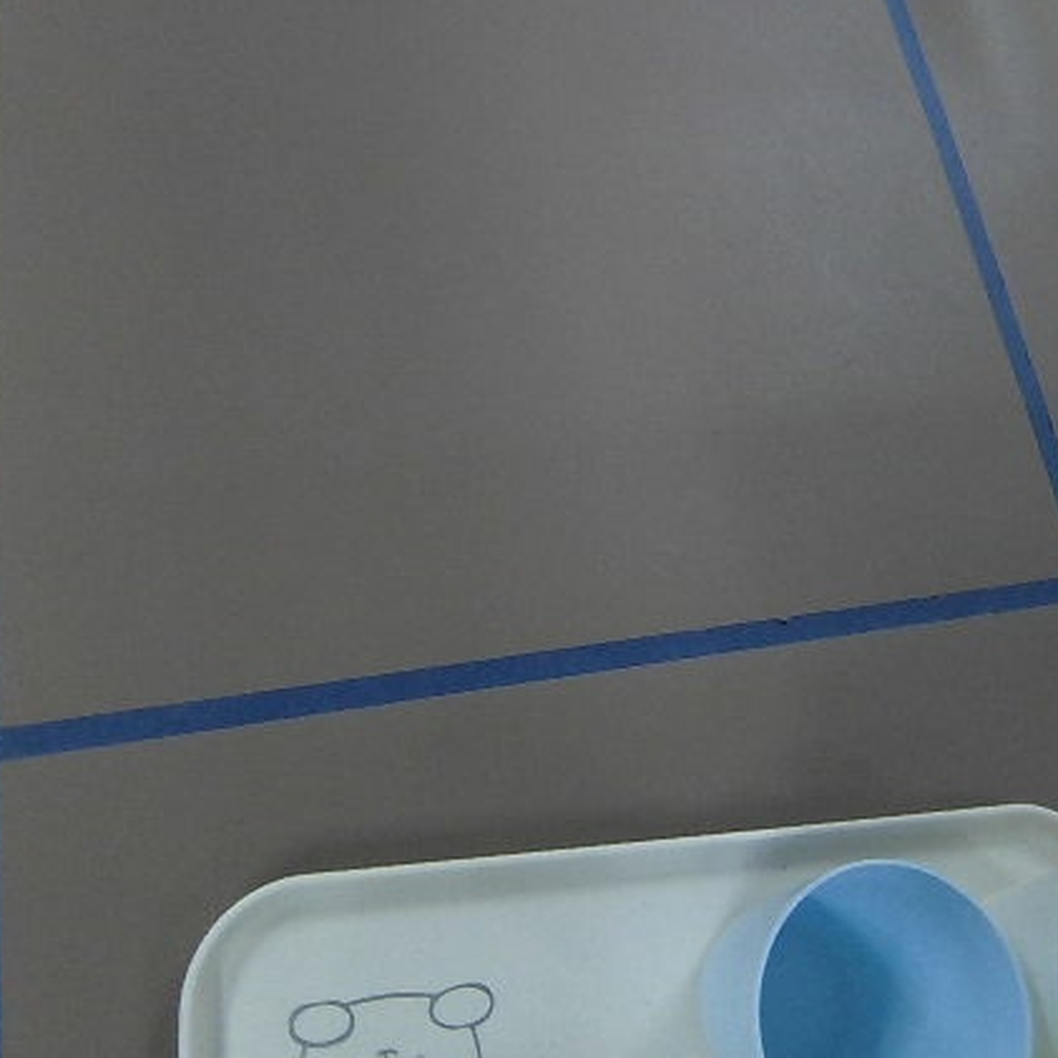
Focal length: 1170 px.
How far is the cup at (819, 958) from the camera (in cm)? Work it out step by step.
Real span ≈ 9.1 cm
Endpoints: (707, 958), (1014, 958)
Span in pixels = 1014 - 707 = 307 px
Depth = focal length × real span / span in pixels = 1170 × 9.1 / 307 = 34.7 cm
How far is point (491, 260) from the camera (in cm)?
45.6
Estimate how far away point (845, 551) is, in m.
0.442
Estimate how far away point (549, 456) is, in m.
0.430
